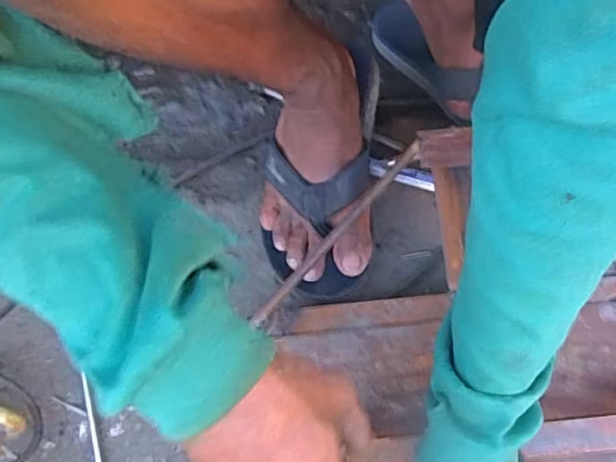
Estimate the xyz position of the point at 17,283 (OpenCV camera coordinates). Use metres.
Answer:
(-0.125, 0.027, 0.283)

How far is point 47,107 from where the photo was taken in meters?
0.305

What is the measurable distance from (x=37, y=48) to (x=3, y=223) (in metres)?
0.091

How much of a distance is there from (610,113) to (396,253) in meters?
0.320

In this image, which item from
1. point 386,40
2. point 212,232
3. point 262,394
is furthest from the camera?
point 386,40

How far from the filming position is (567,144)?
0.232 meters

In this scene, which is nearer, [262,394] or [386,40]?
[262,394]

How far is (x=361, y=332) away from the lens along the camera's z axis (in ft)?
1.539

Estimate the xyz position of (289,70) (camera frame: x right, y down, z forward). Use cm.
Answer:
(-0.7, -11.2, 43.3)

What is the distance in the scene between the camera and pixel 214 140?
2.214 feet

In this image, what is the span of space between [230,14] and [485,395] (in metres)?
0.246

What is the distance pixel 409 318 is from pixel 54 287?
27.5cm

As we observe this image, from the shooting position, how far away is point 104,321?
0.871ft

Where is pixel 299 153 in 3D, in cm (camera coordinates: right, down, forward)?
(-0.1, -6.5, 51.1)

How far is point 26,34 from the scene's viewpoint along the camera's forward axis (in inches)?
12.09

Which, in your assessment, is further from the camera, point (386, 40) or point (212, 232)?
point (386, 40)

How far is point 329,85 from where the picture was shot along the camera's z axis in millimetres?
479

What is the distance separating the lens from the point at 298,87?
0.456m

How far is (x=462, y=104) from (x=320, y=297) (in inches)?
9.10

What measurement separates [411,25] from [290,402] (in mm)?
495

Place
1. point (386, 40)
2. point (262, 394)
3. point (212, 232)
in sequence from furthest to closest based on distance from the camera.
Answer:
point (386, 40) → point (212, 232) → point (262, 394)

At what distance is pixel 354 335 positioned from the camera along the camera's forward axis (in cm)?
47.0
